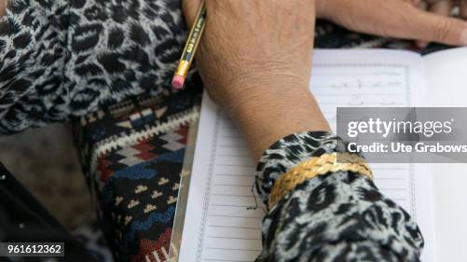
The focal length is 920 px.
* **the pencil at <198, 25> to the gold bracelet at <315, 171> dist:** 0.172 m.
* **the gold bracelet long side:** 0.066 m.
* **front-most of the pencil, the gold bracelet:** The gold bracelet.
